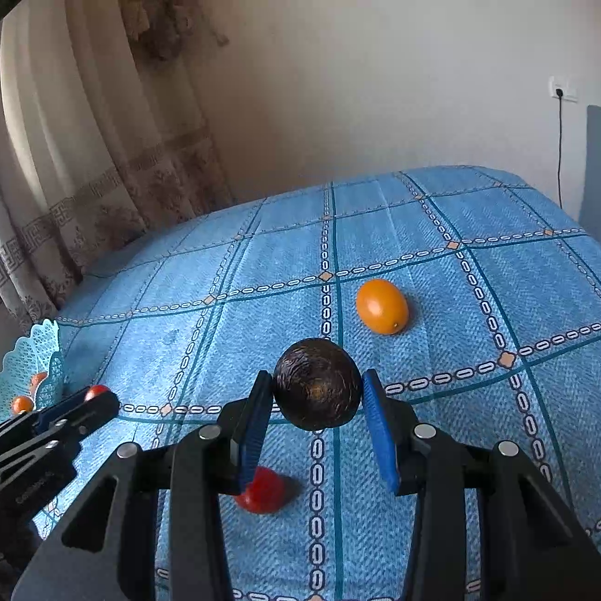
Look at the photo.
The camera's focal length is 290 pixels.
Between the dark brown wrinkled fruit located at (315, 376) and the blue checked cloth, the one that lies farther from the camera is the blue checked cloth.
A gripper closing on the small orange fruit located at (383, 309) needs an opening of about 42 mm.
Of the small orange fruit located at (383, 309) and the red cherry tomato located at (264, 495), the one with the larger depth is the small orange fruit.
